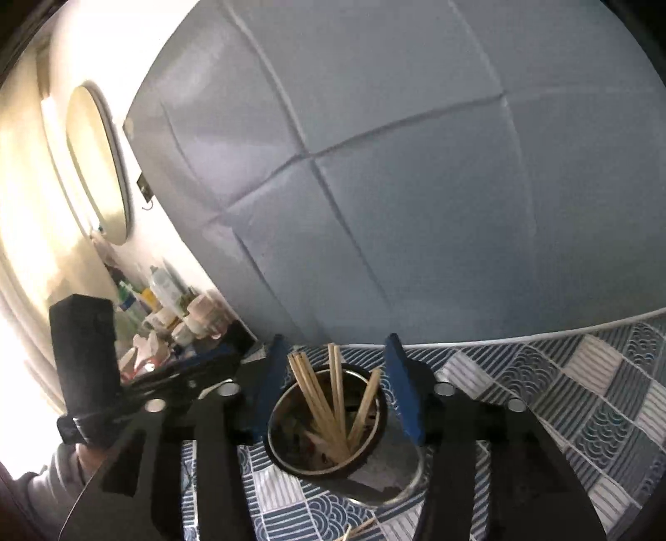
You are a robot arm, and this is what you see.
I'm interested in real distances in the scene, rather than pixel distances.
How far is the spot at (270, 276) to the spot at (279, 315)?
10.0 cm.
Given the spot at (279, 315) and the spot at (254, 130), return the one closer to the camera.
The spot at (254, 130).
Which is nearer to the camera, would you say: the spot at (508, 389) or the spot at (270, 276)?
The spot at (508, 389).
